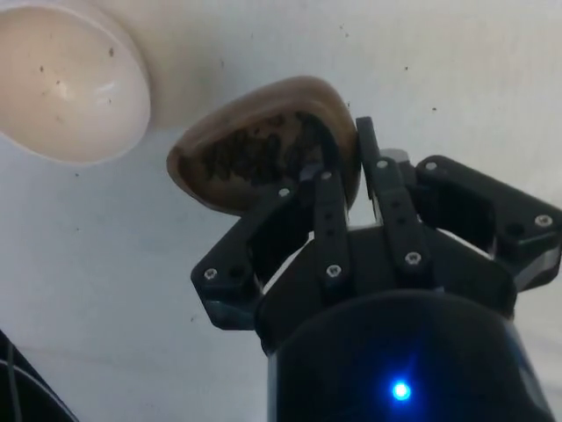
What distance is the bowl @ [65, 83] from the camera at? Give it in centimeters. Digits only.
40.5
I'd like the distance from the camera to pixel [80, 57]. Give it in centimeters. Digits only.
39.2
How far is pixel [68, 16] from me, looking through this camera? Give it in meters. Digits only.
0.370
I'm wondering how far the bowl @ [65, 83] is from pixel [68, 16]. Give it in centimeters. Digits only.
5.4
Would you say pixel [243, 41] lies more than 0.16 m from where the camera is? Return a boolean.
True
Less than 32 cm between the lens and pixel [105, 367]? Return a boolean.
False
